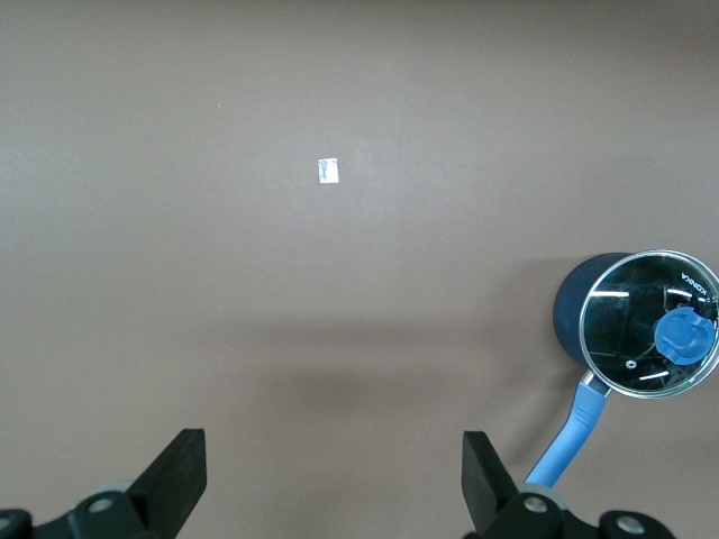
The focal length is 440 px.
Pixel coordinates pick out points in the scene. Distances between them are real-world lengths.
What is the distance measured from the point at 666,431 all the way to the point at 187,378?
0.651 metres

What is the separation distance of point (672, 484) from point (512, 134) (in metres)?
0.522

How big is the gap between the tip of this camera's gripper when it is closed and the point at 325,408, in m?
0.437

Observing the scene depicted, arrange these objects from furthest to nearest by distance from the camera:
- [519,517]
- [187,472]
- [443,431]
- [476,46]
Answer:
[443,431]
[476,46]
[187,472]
[519,517]

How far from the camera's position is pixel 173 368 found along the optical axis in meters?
0.580

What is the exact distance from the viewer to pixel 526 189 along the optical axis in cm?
55.6

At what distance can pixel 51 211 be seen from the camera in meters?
0.562

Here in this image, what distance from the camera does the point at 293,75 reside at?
54.5cm

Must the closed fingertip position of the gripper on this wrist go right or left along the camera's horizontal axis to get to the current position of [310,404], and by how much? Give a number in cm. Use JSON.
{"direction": "left", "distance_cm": 6.0}

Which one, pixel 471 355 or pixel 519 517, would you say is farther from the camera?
pixel 471 355

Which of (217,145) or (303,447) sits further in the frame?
(303,447)

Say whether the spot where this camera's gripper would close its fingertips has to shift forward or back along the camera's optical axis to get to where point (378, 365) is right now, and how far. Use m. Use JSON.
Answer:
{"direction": "forward", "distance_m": 0.413}

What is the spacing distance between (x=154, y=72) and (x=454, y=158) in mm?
395

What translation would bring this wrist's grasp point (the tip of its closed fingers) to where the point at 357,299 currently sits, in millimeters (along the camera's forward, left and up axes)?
(405, -4, 30)

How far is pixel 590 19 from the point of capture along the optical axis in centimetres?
53.7

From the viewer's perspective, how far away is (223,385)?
581mm

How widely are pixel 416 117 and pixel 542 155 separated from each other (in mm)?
168

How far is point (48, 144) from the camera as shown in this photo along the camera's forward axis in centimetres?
55.4

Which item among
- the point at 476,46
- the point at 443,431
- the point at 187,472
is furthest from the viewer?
the point at 443,431

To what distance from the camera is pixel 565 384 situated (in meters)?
0.579

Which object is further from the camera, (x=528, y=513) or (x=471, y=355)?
(x=471, y=355)

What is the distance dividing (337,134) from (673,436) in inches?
23.74

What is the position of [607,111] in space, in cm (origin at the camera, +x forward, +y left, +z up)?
(54.7, -30.9, 20.6)

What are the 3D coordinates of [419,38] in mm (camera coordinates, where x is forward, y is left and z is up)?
(540, -71, 294)

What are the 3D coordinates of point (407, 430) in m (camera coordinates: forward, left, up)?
(0.586, -0.060, -0.211)

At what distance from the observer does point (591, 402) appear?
0.500 metres

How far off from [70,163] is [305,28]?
1.137 feet
